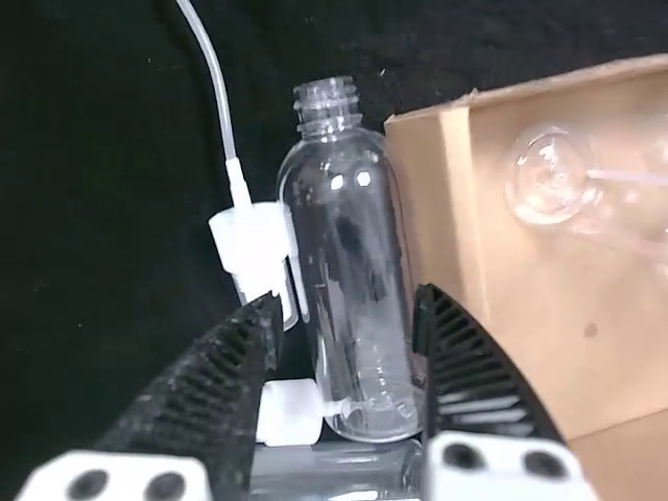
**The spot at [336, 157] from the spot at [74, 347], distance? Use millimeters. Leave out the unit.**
111

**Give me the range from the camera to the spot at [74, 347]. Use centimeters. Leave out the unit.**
16.5

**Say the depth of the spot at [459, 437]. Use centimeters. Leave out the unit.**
8.2

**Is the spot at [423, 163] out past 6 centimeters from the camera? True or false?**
true

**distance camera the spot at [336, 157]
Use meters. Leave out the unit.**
0.145

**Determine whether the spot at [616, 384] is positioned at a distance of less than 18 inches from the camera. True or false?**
true

